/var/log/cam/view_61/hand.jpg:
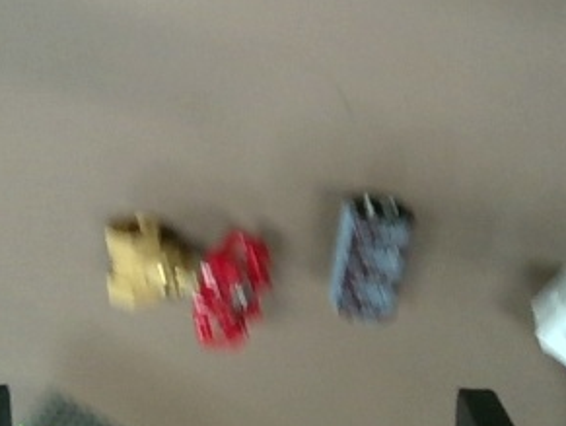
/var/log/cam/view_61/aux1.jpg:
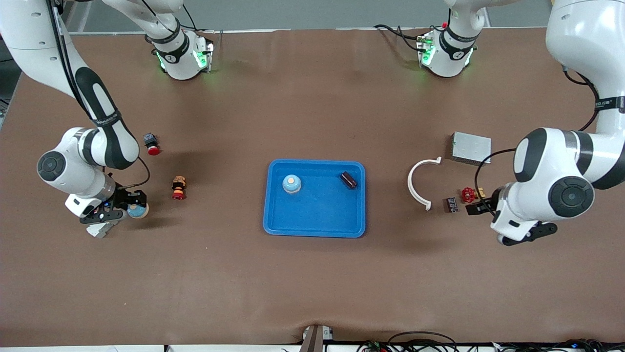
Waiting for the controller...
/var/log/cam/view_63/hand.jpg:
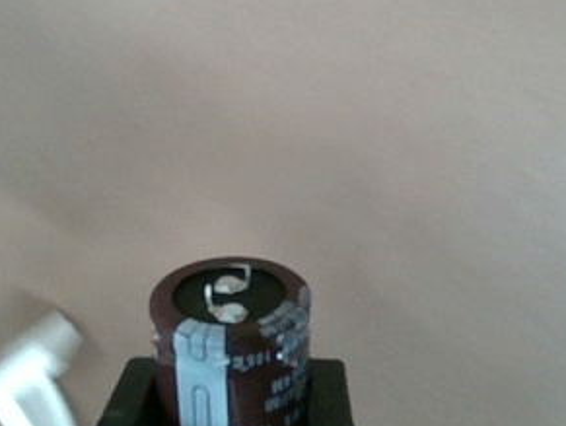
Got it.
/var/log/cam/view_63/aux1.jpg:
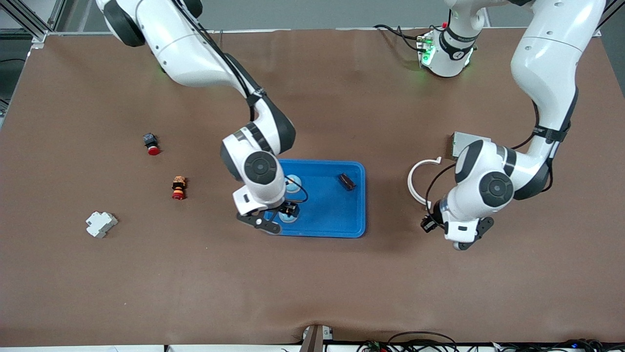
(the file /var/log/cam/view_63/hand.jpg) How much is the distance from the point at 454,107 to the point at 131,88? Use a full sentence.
The distance of the point at 454,107 from the point at 131,88 is about 0.100 m.
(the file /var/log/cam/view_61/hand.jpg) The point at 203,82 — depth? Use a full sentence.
Along the camera's viewing axis, the point at 203,82 is 0.322 m out.
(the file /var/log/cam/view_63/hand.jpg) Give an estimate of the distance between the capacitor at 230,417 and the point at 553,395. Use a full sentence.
From the capacitor at 230,417 to the point at 553,395 it is 0.165 m.
